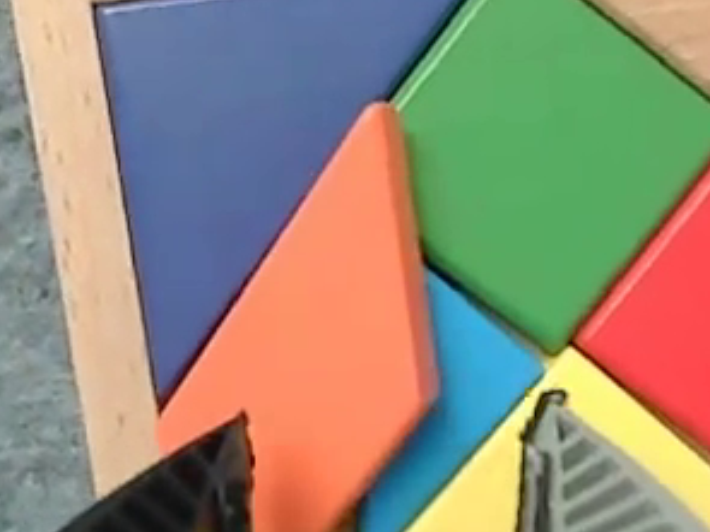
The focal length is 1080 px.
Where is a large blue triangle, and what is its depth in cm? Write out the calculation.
Location: (241, 85)
Endpoints: (100, 12), (316, 173)
Size in the image = √((316 − 100)² + (173 − 12)²) = 269 px
Real size ≈ 3.2 cm
Distance = focal length × real size / size in the image = 1080 × 3.2 / 269 = 12.8 cm
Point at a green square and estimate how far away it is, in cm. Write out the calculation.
Location: (557, 136)
Endpoints: (440, 266), (625, 32)
Size in the image = √((625 − 440)² + (266 − 32)²) = 298 px
Real size ≈ 3.4 cm
Distance = focal length × real size / size in the image = 1080 × 3.4 / 298 = 12.3 cm
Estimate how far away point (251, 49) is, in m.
0.13
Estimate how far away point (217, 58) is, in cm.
12.9
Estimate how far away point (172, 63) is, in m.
0.13
